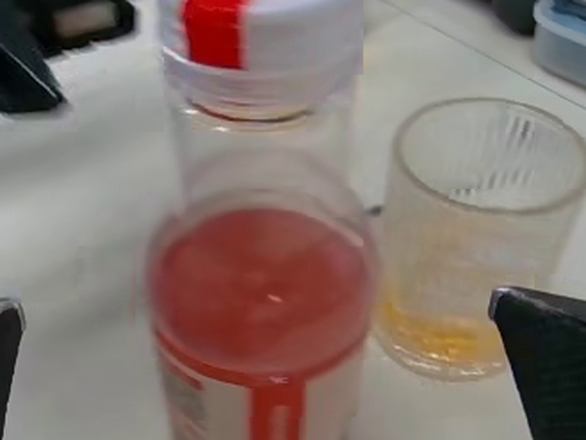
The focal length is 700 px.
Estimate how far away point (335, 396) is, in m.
0.183
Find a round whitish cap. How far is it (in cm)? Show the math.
Pixel: (260, 2)
Edge pixels: (161, 16), (362, 16)
Span in the image = 362 - 161 = 201 px
True span ≈ 3.5 cm
Distance = focal length × true span / span in the image = 700 × 3.5 / 201 = 12.2 cm
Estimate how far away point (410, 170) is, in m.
0.263
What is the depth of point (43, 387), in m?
0.291
